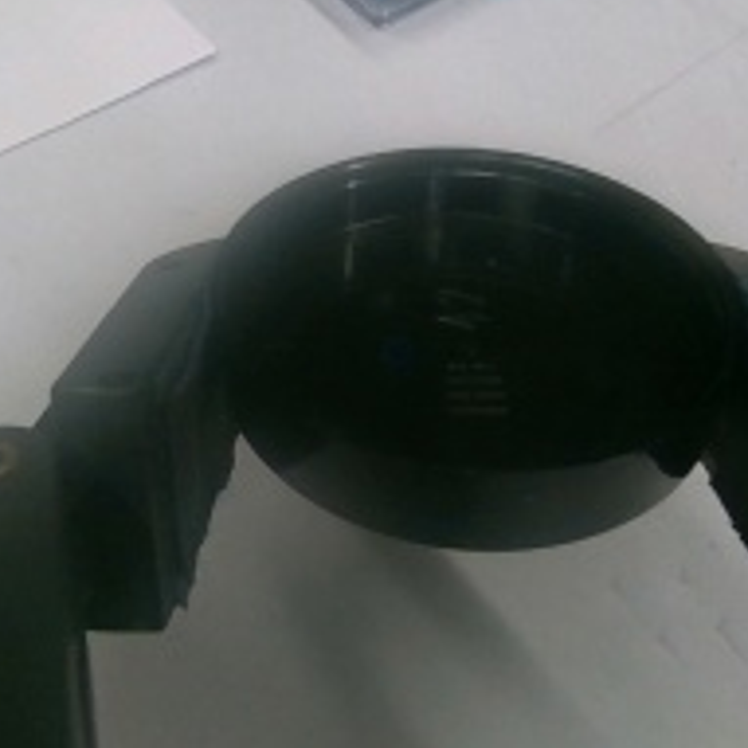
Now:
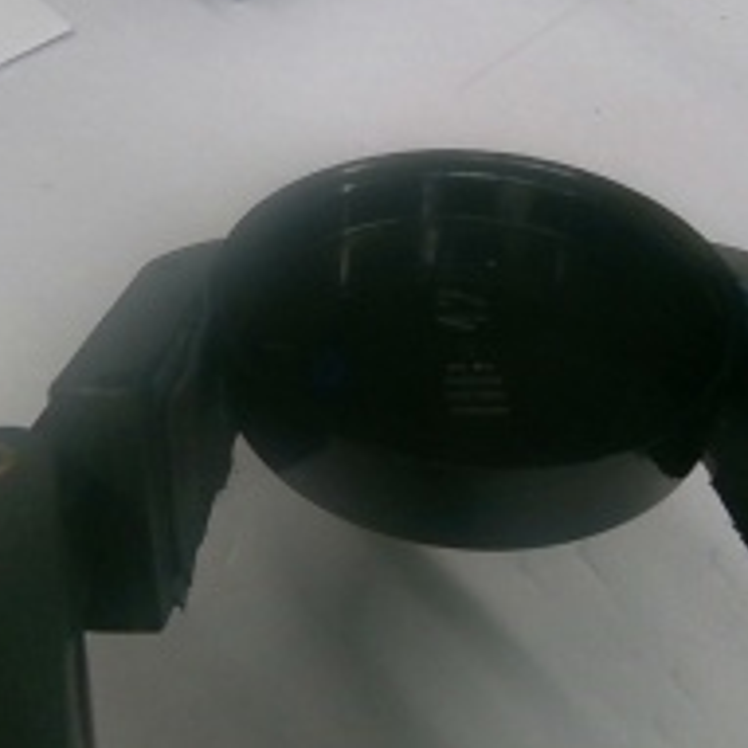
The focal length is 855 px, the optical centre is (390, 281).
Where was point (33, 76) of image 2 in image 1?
[178, 98]
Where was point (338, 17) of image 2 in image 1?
[476, 52]
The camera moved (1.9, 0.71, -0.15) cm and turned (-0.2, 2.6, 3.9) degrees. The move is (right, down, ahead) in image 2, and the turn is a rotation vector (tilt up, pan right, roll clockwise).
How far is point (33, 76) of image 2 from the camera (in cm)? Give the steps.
Match in image 1: (178, 98)
Lens distortion: small
Without the rotation = (178, 98) rotated by (0.2, -2.6, -3.9) degrees = (124, 109)
Disparity in x = 124 − 33 = 91 px
Pixels from centre = 124 − 390 = -266 px
Depth = (focal length × move right − pixels from centre × move ahead) / disparity = (855 × 1.9 − (-266) × (-0.15)) / 91 = (1624.5 − 39.9) / 91 = 1584.6 / 91 = 17.4 cm
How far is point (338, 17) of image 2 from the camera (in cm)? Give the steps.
Match in image 1: (476, 52)
Lens distortion: small
Without the rotation = (476, 52) rotated by (0.2, -2.6, -3.9) degrees = (421, 46)
Disparity in x = 421 − 338 = 83 px
Pixels from centre = 421 − 390 = 31 px
Depth = (focal length × move right − pixels from centre × move ahead) / disparity = (855 × 1.9 − 31 × (-0.15)) / 83 = (1624.5 − (-4.65)) / 83 = 1629.15 / 83 = 19.6 cm
